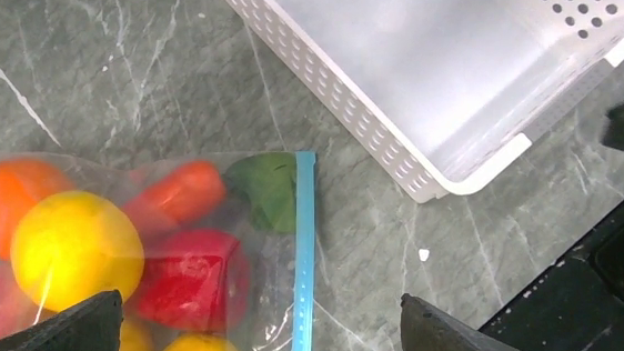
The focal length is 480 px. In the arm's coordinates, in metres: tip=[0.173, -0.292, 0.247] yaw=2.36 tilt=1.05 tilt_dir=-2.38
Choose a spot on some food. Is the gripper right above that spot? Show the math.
Food: at (76, 254)
Where the gripper would land: (257, 315)
Gap right in the image ≈ -0.105 m
Gap up in the image ≈ 0.032 m
Image right, in the arm's axes = (cos(yaw), sin(yaw)) = (cos(2.36), sin(2.36)) = (-0.710, 0.704)
Image up, in the arm's axes = (-sin(yaw), cos(yaw)) = (-0.704, -0.710)
Move = gap right × image right + gap up × image up = -0.105 × (-0.710, 0.704) + 0.032 × (-0.704, -0.710) = (0.052, -0.097) m
New position = tip + move = (0.173, -0.292) + (0.052, -0.097) = (0.225, -0.389) m
Distance to move = √(0.052² + (-0.097)²) = 0.110 m
Lined up (within 0.02 m)? 0.110 ≥ 0.02, so no
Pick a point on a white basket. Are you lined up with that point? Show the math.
White basket: at (449, 62)
Where the gripper would land: (257, 315)
Gap right in the image ≈ 0.158 m
Gap up in the image ≈ 0.212 m
Image right, in the arm's axes = (cos(yaw), sin(yaw)) = (cos(2.36), sin(2.36)) = (-0.710, 0.704)
Image up, in the arm's axes = (-sin(yaw), cos(yaw)) = (-0.704, -0.710)
Move = gap right × image right + gap up × image up = 0.158 × (-0.710, 0.704) + 0.212 × (-0.704, -0.710) = (-0.261, -0.039) m
New position = tip + move = (0.173, -0.292) + (-0.261, -0.039) = (-0.088, -0.331) m
Distance to move = √((-0.261)² + (-0.039)²) = 0.264 m
Lined up (within 0.02 m)? 0.264 ≥ 0.02, so no
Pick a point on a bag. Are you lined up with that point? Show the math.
Bag: at (171, 231)
Where the gripper would land: (257, 315)
Gap right in the image ≈ -0.058 m
Gap up in the image ≈ 0.055 m
Image right, in the arm's axes = (cos(yaw), sin(yaw)) = (cos(2.36), sin(2.36)) = (-0.710, 0.704)
Image up, in the arm's axes = (-sin(yaw), cos(yaw)) = (-0.704, -0.710)
Move = gap right × image right + gap up × image up = -0.058 × (-0.710, 0.704) + 0.055 × (-0.704, -0.710) = (0.002, -0.080) m
New position = tip + move = (0.173, -0.292) + (0.002, -0.080) = (0.175, -0.372) m
Distance to move = √(0.002² + (-0.080)²) = 0.080 m
Lined up (within 0.02 m)? 0.080 ≥ 0.02, so no
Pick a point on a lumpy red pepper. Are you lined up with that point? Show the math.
Lumpy red pepper: at (197, 273)
Where the gripper would land: (257, 315)
Gap right in the image ≈ -0.039 m
Gap up in the image ≈ 0.025 m
Image right, in the arm's axes = (cos(yaw), sin(yaw)) = (cos(2.36), sin(2.36)) = (-0.710, 0.704)
Image up, in the arm's axes = (-sin(yaw), cos(yaw)) = (-0.704, -0.710)
Move = gap right × image right + gap up × image up = -0.039 × (-0.710, 0.704) + 0.025 × (-0.704, -0.710) = (0.010, -0.045) m
New position = tip + move = (0.173, -0.292) + (0.010, -0.045) = (0.183, -0.337) m
Distance to move = √(0.010² + (-0.045)²) = 0.046 m
Lined up (within 0.02 m)? 0.046 ≥ 0.02, so no
